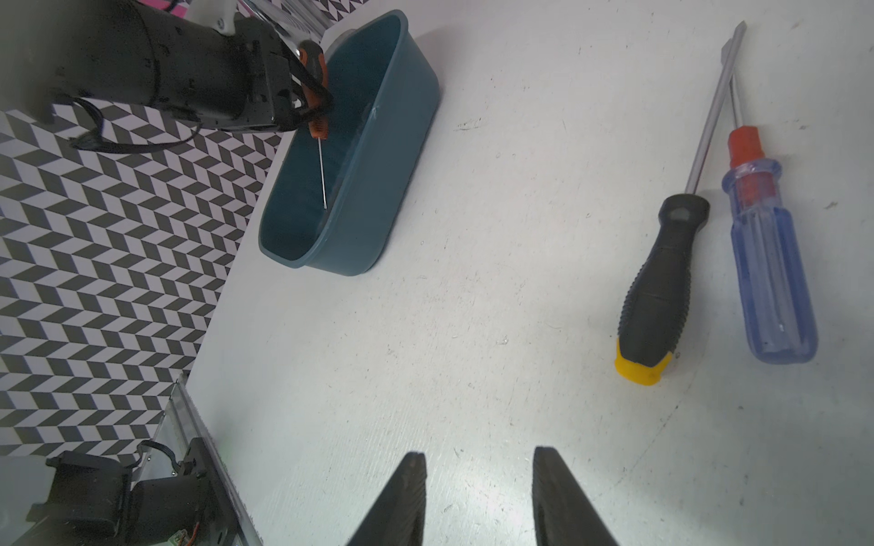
A person stands opposite the camera, facing it. Is 'reach right from the orange-and-black screwdriver @ (311, 50)' the right advice for getting the black-handled screwdriver @ (657, 300)?
A: yes
B: no
B
Under the rule 'ignore the orange-and-black screwdriver @ (311, 50) unless it is the farther of it and the black-handled screwdriver @ (657, 300) from the lens', is the orange-and-black screwdriver @ (311, 50) ignored?
A: yes
B: no
B
After turning the image a quarter turn counterclockwise, would the orange-and-black screwdriver @ (311, 50) sit below or above the black-handled screwdriver @ (657, 300)?
A: above
B: below
B
For the orange-and-black screwdriver @ (311, 50) and the black-handled screwdriver @ (657, 300) to be equally far from the camera by moving only the orange-and-black screwdriver @ (311, 50), should the orange-and-black screwdriver @ (311, 50) go away from the camera or toward the camera?
A: toward the camera
B: away from the camera
A
Suppose the picture is drawn on a screen starting at its top row. Which shows up first, the black-handled screwdriver @ (657, 300) or the orange-and-black screwdriver @ (311, 50)?
A: the black-handled screwdriver
B: the orange-and-black screwdriver
B
